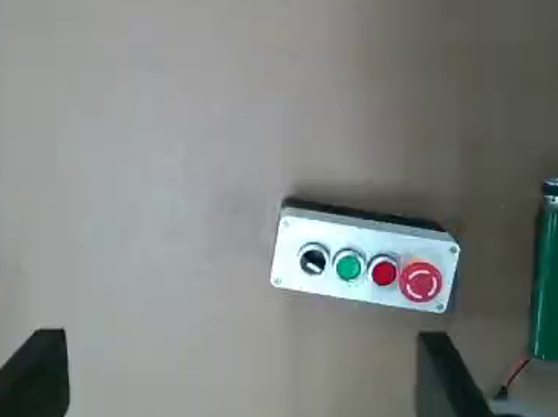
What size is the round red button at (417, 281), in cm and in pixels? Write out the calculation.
True span ≈ 3.7 cm
Opposite edges: (399, 281), (441, 281)
Span in the image = 441 − 399 = 42 px
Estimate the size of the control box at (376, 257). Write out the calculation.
True span ≈ 17.1 cm
Opposite edges: (275, 241), (454, 270)
Span in the image = √((454 − 275)² + (270 − 241)²) = 181 px
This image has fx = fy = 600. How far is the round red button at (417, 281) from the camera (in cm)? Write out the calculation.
Distance = focal length × true span / span in the image = 600 × 3.7 / 42 = 52.9 cm
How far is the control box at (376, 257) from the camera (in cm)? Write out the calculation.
Distance = focal length × true span / span in the image = 600 × 17.1 / 181 = 56.7 cm
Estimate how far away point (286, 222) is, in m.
0.553
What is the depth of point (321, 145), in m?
0.605
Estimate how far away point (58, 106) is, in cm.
60.2
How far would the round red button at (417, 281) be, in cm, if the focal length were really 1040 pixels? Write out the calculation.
Distance = focal length × true span / span in the image = 1040 × 3.7 / 42 = 91.6 cm
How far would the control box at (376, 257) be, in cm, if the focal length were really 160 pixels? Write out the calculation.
Distance = focal length × true span / span in the image = 160 × 17.1 / 181 = 15.1 cm
